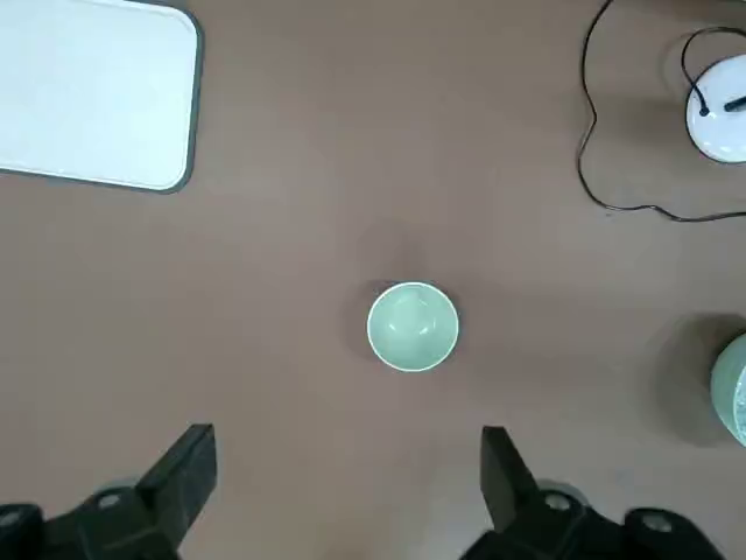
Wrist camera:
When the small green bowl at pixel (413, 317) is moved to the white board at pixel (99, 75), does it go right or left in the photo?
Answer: left
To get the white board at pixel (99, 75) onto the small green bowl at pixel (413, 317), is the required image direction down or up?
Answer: down
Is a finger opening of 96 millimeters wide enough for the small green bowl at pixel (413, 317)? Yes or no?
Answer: no
